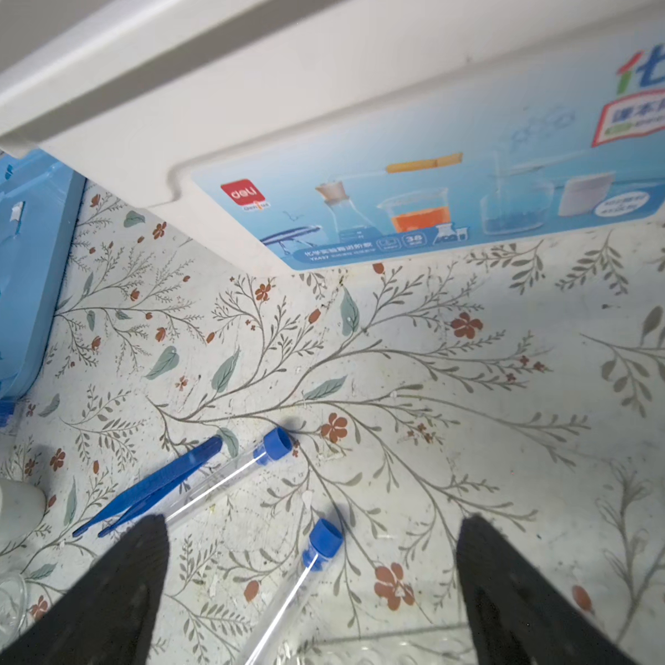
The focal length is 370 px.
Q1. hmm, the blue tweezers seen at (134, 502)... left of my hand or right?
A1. To line up with the blue tweezers seen at (134, 502), the gripper must shift left.

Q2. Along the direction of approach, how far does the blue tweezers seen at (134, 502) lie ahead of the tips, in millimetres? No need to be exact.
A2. The along-axis distance from the fingertips to the blue tweezers seen at (134, 502) works out to 103 mm.

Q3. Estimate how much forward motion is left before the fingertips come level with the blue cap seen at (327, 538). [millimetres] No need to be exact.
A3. Projected onto the approach axis, the distance from the fingertips to the blue cap seen at (327, 538) comes to 59 mm.

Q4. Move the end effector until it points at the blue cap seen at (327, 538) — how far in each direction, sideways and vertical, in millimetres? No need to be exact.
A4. The end effector points straight at the blue cap seen at (327, 538) after shifting 9 mm to the right and 86 mm down.

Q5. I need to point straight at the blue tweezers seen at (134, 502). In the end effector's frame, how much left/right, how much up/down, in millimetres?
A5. To center the blue tweezers seen at (134, 502) on the tool axis, the gripper moves 110 mm to the left and 114 mm down.

